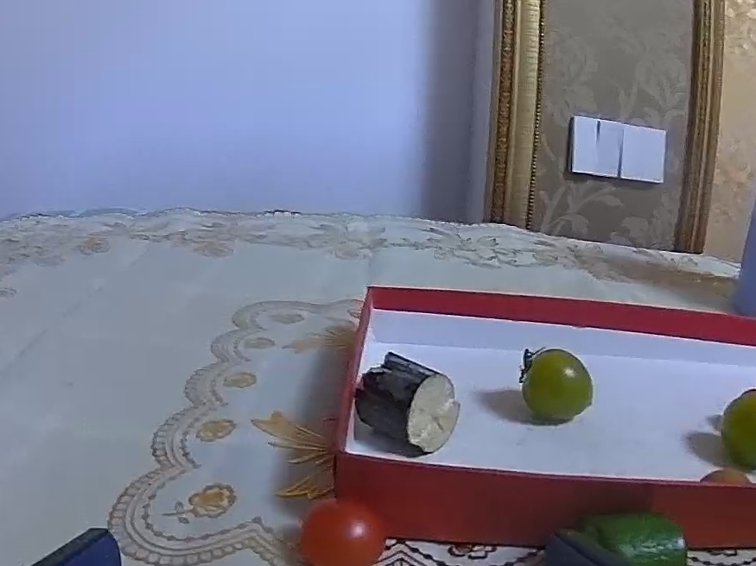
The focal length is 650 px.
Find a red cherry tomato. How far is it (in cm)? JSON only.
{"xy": [343, 535], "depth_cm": 20.1}
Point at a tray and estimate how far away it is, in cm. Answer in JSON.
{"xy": [506, 481], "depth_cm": 20.7}
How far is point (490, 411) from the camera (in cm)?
30.9
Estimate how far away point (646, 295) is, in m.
0.514
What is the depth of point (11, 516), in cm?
22.6
